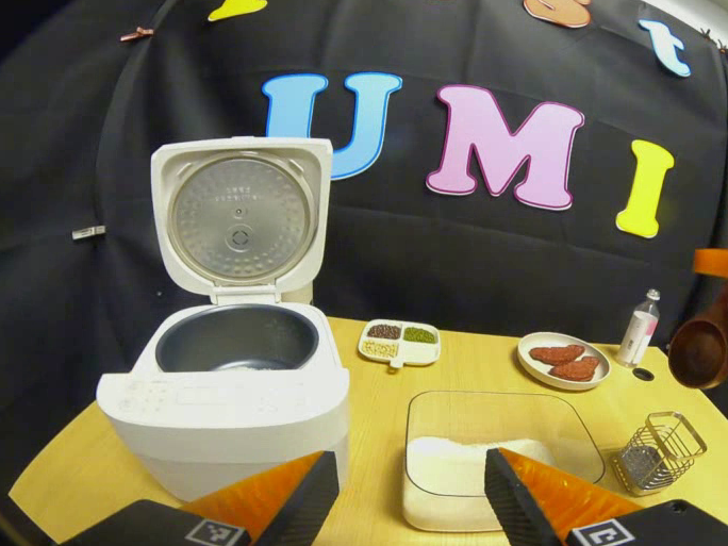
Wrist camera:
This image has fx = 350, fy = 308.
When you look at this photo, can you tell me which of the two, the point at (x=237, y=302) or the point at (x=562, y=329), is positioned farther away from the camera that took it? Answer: I think the point at (x=562, y=329).
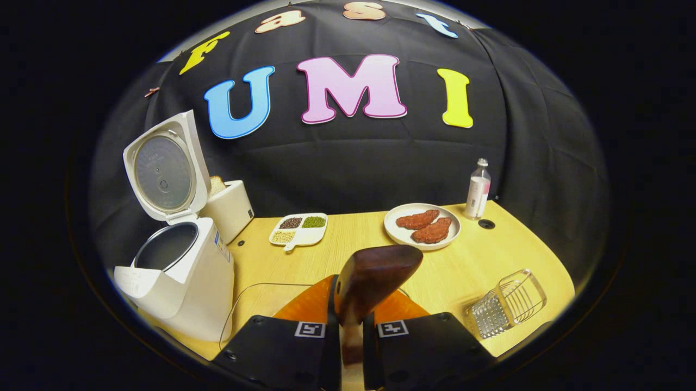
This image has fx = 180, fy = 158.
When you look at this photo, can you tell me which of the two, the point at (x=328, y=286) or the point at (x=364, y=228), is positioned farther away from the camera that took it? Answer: I think the point at (x=364, y=228).
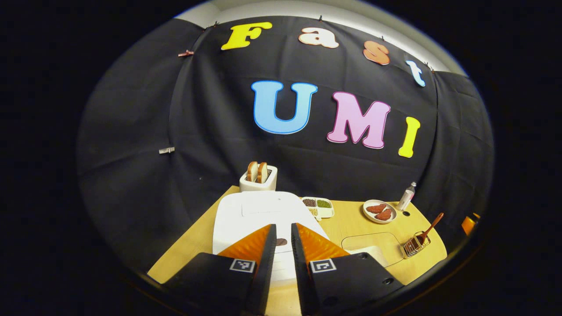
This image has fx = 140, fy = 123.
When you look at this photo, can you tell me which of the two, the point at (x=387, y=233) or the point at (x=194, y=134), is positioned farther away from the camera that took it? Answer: I think the point at (x=194, y=134).
